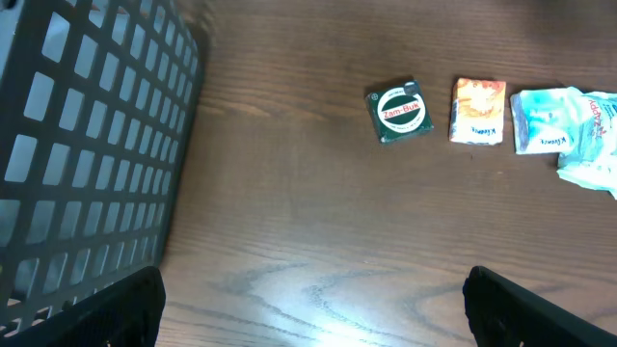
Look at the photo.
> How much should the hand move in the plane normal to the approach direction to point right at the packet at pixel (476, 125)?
0.193 m to the right / 0.036 m down.
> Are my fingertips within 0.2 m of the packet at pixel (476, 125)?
No.
